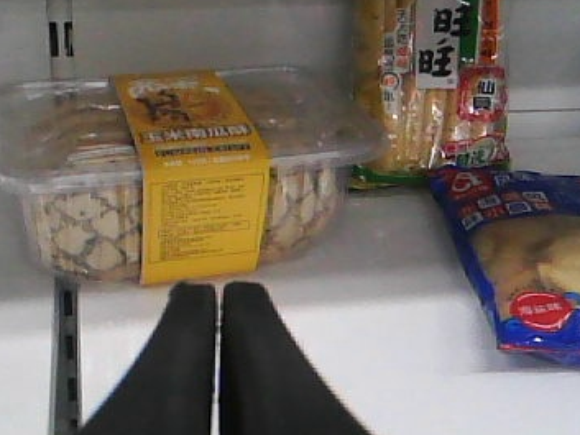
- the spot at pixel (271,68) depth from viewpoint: 61 cm
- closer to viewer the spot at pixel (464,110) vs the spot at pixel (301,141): the spot at pixel (301,141)
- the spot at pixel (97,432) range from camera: 8 cm
